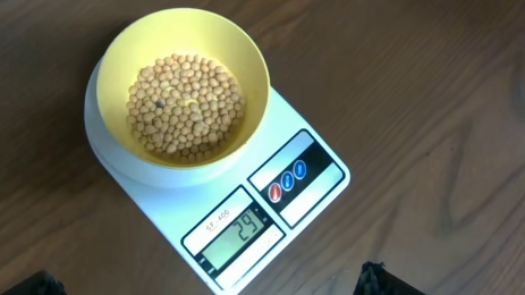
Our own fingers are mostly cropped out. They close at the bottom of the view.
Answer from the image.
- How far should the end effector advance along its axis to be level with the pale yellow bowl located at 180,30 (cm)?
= 22.5
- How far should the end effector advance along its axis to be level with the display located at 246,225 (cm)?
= 17.3
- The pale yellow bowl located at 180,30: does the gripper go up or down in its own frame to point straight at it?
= up
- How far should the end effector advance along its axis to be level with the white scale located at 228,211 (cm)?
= 17.8
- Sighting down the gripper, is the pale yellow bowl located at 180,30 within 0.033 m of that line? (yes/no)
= No.
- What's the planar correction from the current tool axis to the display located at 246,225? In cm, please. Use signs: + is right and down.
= +2.9, +10.4
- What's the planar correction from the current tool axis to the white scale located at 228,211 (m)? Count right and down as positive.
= +0.015, +0.094
